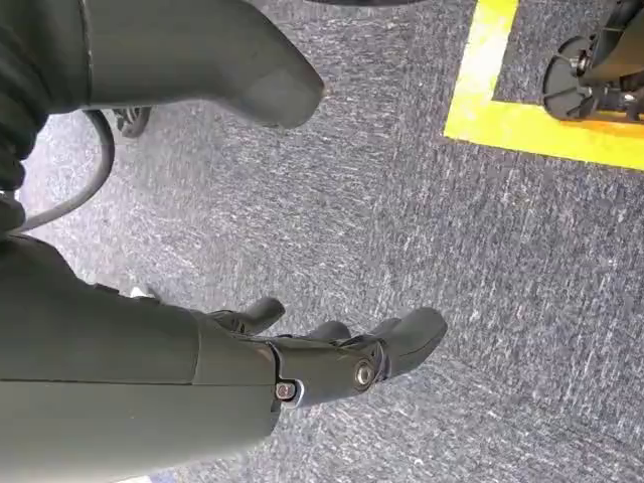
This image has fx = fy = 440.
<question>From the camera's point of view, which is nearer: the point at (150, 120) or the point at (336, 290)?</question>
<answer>The point at (336, 290)</answer>
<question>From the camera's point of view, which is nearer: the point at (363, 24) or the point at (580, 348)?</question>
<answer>The point at (580, 348)</answer>
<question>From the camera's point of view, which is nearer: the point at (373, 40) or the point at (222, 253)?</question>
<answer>The point at (373, 40)</answer>
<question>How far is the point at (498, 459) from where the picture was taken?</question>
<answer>58.1 cm</answer>
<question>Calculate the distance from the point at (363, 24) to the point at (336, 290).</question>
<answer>46.3 cm</answer>
